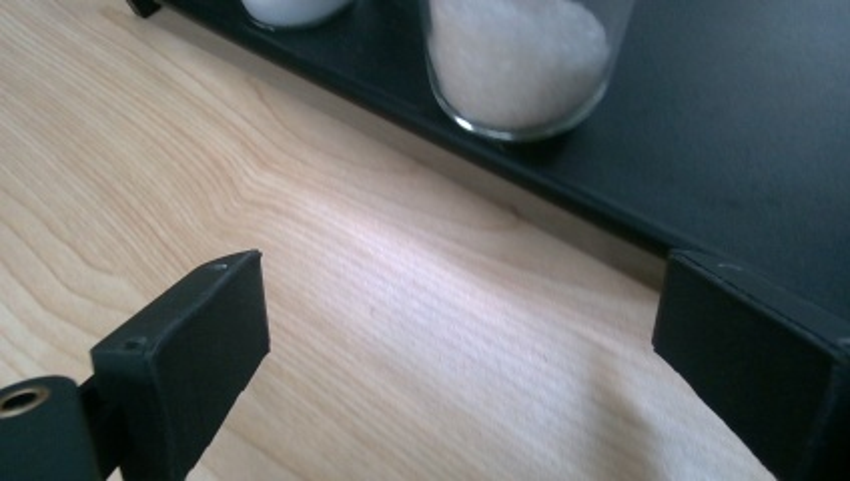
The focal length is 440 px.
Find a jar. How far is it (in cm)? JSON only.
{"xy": [520, 53], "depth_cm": 11.4}
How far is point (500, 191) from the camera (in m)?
0.152
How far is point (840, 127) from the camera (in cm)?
13.7
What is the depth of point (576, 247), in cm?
13.9
